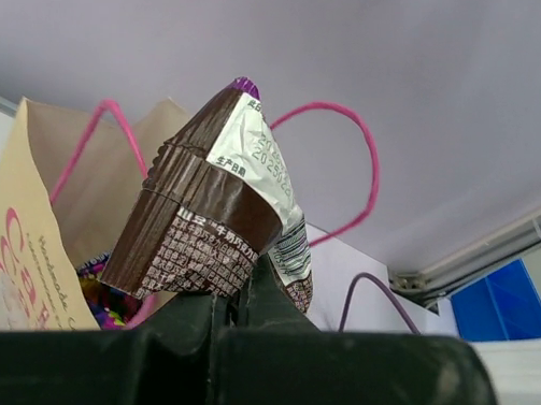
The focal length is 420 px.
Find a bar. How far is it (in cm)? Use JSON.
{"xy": [210, 210], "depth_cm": 10.1}
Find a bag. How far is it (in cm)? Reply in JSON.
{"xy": [13, 263], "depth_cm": 24.2}
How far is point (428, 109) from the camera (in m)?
0.510
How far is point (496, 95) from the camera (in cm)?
48.4
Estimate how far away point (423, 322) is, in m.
0.758
